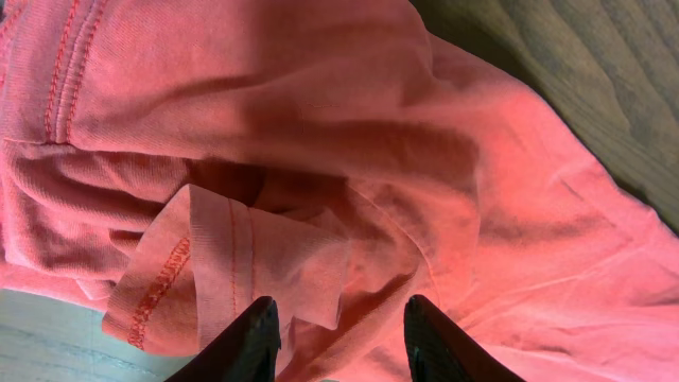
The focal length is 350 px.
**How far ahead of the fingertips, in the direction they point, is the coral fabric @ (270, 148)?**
7.1 centimetres

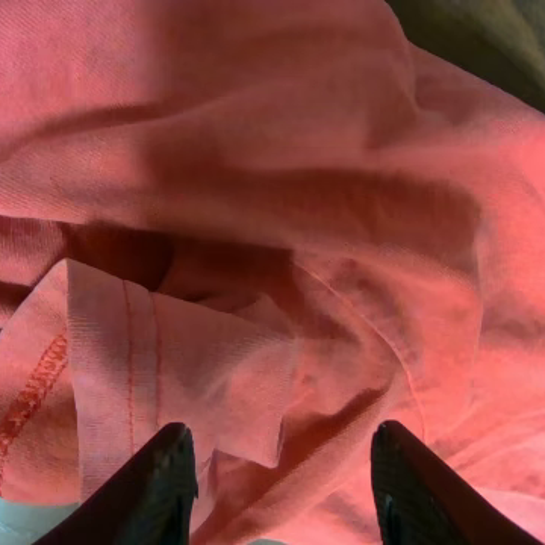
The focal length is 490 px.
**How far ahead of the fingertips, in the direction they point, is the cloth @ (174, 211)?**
7.0 centimetres

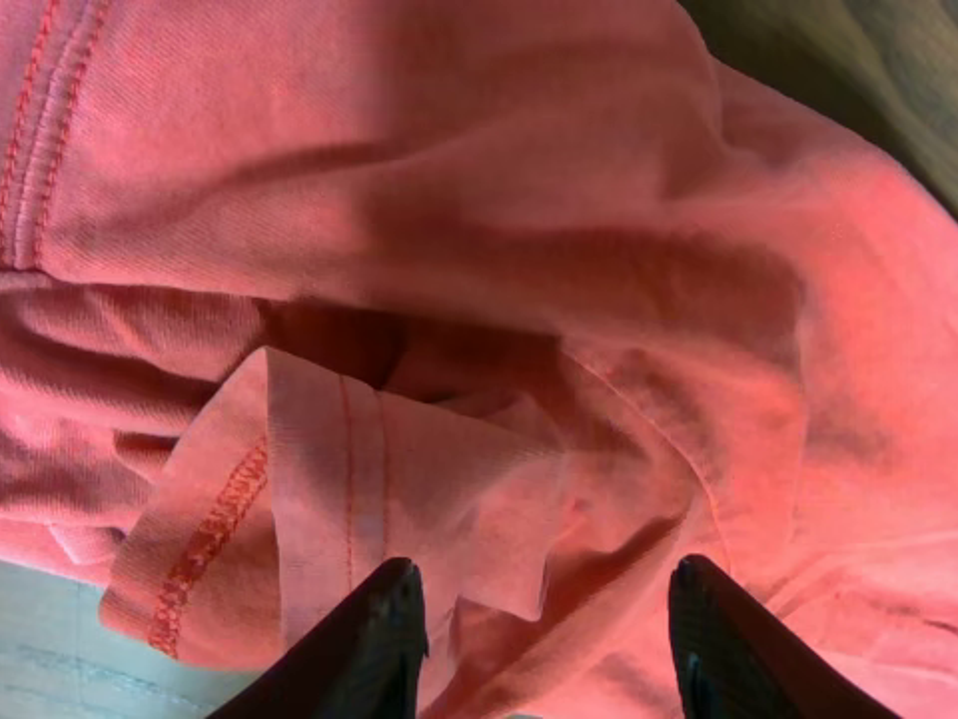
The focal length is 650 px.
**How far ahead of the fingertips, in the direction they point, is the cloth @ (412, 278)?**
6.5 centimetres

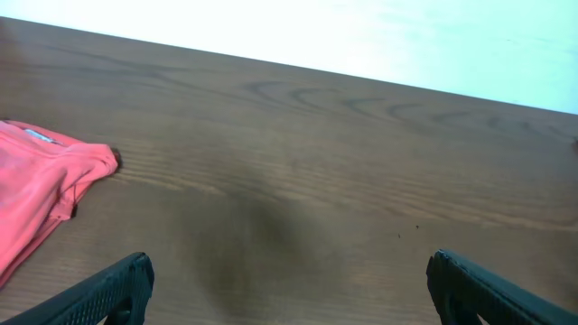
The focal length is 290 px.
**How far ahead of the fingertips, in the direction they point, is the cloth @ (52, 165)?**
24.8 centimetres

